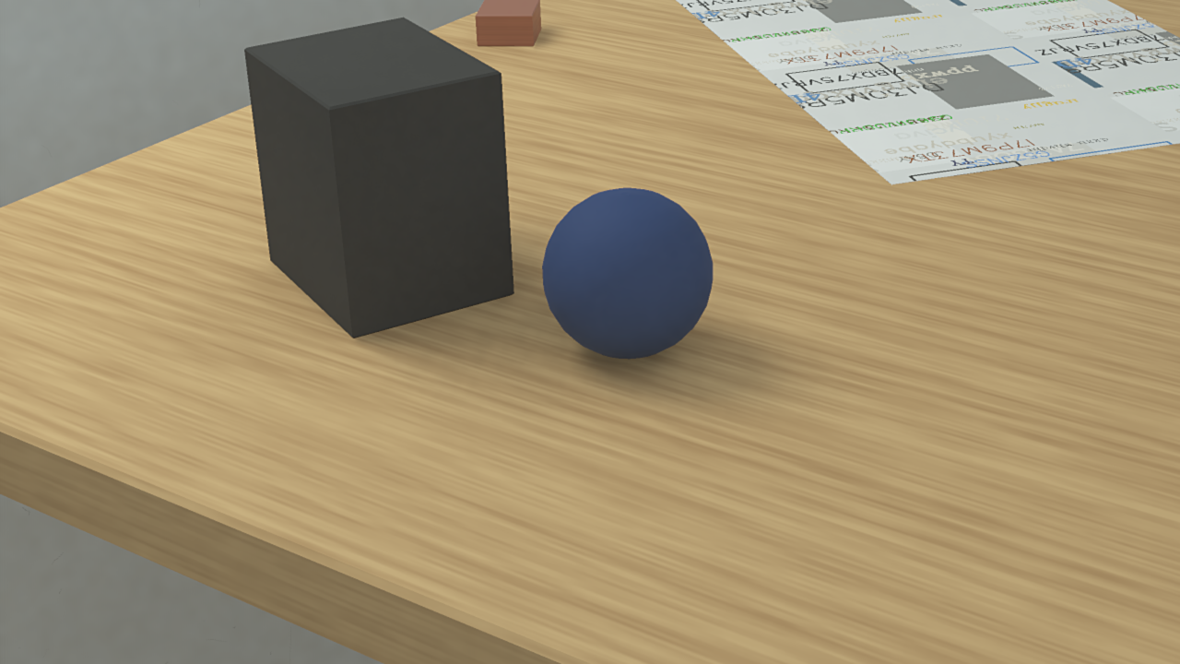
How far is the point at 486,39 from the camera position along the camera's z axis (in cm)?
91.9

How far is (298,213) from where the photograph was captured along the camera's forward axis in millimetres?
648

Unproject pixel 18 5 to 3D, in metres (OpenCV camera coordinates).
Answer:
(-0.326, -0.186, 1.038)

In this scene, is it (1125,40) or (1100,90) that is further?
(1125,40)

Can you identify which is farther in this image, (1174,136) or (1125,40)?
(1125,40)

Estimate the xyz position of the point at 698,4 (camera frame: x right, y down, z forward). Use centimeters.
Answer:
(5.8, -17.6, 97.4)

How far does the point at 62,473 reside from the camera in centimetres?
57.3

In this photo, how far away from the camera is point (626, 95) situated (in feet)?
2.783

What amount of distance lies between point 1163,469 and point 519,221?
281mm

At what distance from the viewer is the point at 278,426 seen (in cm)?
57.8

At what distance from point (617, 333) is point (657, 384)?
23 mm

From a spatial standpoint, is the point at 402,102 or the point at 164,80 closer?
the point at 402,102

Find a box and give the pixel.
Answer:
(383, 172)

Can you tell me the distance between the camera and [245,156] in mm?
794

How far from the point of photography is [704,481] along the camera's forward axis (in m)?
0.540

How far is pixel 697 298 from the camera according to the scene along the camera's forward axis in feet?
1.935

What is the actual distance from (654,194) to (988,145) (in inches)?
9.27

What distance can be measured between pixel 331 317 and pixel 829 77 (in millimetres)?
318
